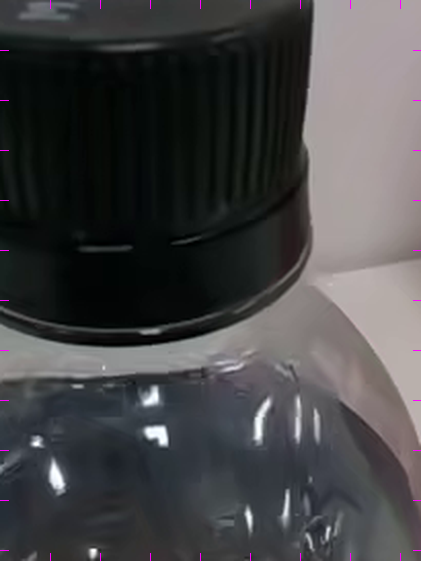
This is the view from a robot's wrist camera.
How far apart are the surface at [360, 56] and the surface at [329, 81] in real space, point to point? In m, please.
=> approx. 0.014 m
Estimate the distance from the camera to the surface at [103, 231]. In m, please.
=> approx. 0.068 m
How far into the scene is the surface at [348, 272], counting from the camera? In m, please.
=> approx. 0.367 m
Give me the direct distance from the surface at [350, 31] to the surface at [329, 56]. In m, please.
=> approx. 0.011 m
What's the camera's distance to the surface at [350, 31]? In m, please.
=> approx. 0.310 m
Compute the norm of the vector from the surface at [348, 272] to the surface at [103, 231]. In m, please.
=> approx. 0.307 m
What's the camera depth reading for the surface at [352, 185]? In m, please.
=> approx. 0.346 m
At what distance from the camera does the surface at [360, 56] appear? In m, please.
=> approx. 0.317 m
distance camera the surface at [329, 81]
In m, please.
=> approx. 0.318 m
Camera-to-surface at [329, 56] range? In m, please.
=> approx. 0.313 m
